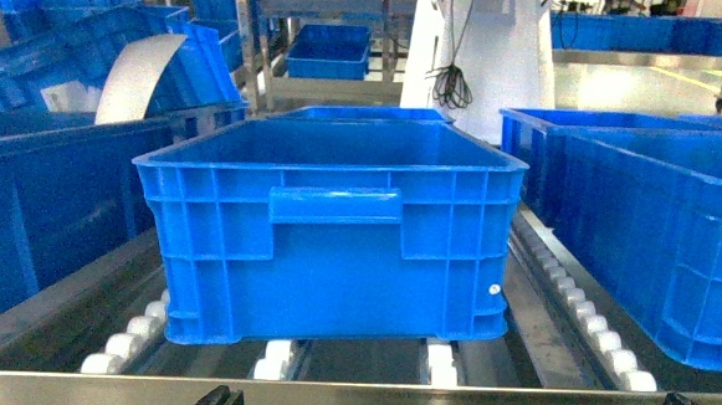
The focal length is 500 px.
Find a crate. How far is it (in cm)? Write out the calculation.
Location: (305, 227)
Edges: (158, 233), (508, 226)
Span in pixels = √((508 − 158)² + (233 − 226)²) = 350 px
True span ≈ 29.2 cm
Distance from the camera = focal length × true span / span in pixels = 500 × 29.2 / 350 = 41.7 cm
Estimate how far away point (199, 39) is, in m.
1.004
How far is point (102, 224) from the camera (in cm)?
62.4
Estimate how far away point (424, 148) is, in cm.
81.0
